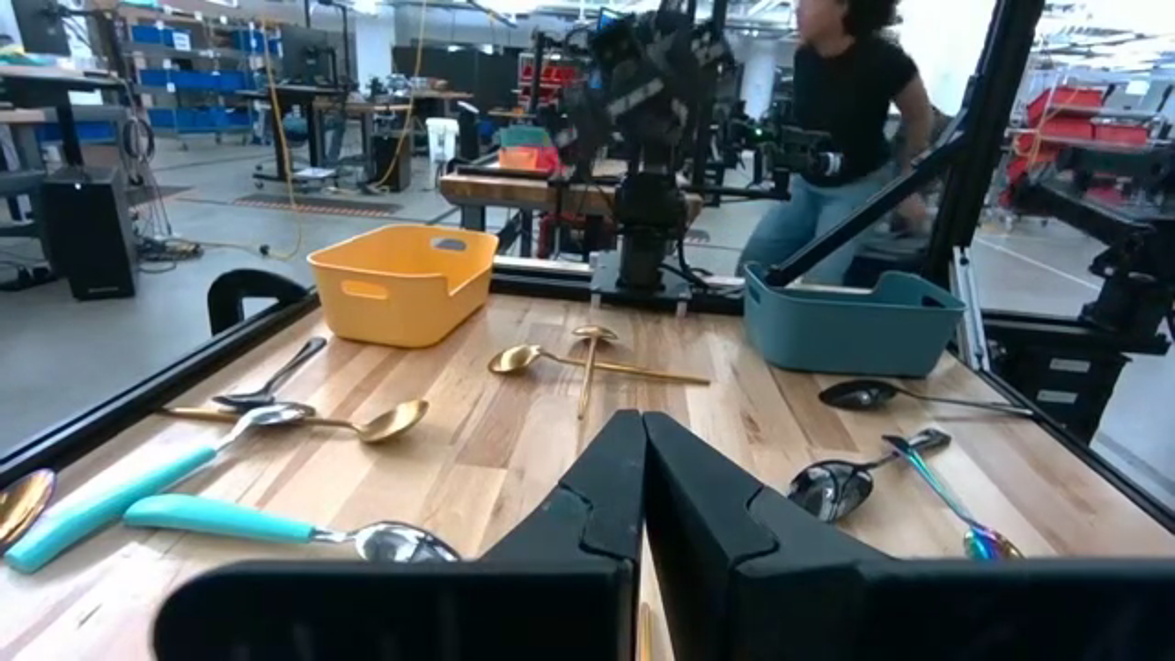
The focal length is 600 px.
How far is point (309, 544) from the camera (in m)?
0.330
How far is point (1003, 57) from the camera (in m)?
0.630
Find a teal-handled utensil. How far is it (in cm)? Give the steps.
Location: (390, 540)
Opposite edges: (130, 508), (456, 550)
Apparent size = sqrt((456 - 130)**2 + (550 - 508)**2) = 329 px
Physical size ~ 18.6 cm
Depth = focal length * physical size / apparent size = 600 * 18.6 / 329 = 33.9 cm
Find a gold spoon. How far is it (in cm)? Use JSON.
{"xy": [511, 360], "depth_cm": 56.7}
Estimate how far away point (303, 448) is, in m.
0.420
